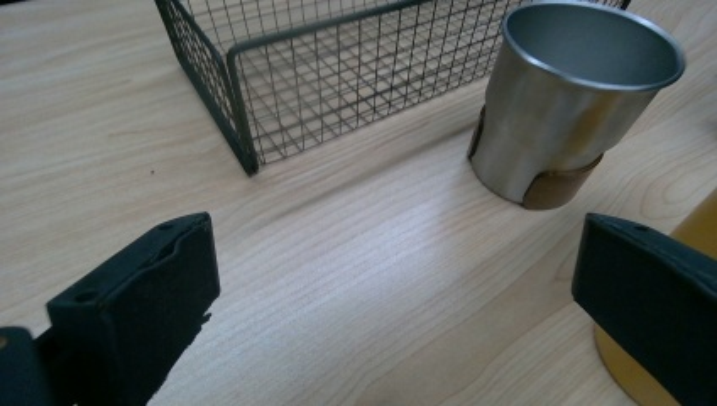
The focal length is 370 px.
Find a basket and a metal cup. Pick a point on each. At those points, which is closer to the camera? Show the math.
Basket: pixel (305, 68), depth ~ 28.9 cm
Metal cup: pixel (589, 61), depth ~ 20.2 cm
Compare the depths: 20.2 < 28.9
Closer: metal cup
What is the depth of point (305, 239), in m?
0.195
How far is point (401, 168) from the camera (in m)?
0.228
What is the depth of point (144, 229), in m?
0.195
